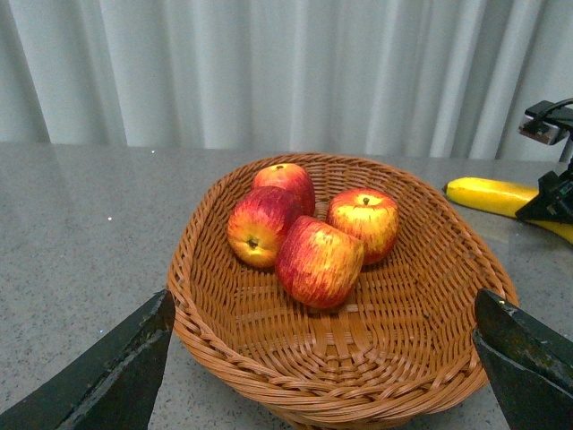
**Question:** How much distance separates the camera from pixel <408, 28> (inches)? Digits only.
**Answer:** 22.3

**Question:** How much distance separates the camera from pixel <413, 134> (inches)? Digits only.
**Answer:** 26.3

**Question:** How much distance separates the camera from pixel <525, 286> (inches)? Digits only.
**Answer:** 13.4

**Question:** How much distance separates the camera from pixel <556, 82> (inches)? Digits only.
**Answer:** 23.1

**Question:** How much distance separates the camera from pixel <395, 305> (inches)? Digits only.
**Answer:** 11.7

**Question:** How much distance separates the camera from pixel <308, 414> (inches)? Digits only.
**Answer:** 6.3

